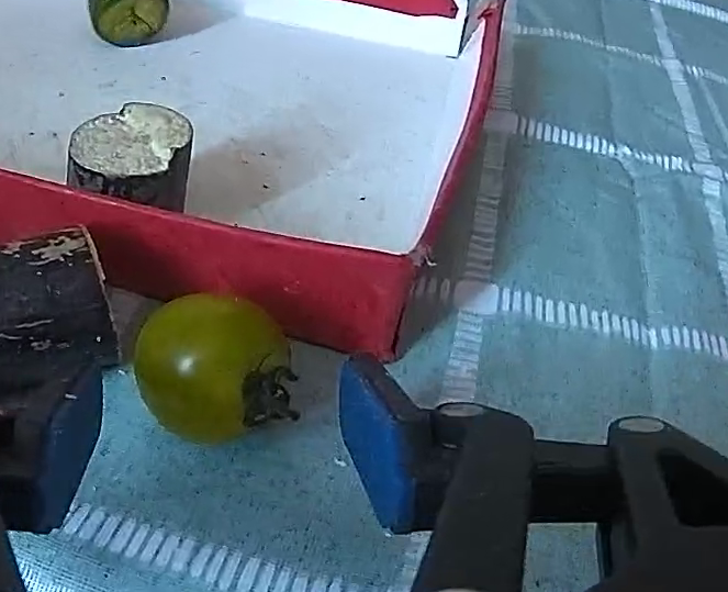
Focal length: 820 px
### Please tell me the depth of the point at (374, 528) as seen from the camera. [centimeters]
Estimated at 16.9 centimeters.

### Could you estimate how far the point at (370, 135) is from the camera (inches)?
It's roughly 11.2 inches from the lens.

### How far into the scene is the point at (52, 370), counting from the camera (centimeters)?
Its depth is about 17.2 centimeters.

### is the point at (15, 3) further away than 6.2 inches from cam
Yes.

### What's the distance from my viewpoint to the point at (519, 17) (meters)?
It's roughly 0.395 meters from the lens.

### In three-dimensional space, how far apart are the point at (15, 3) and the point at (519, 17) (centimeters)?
Roughly 24.6 centimeters in a straight line.

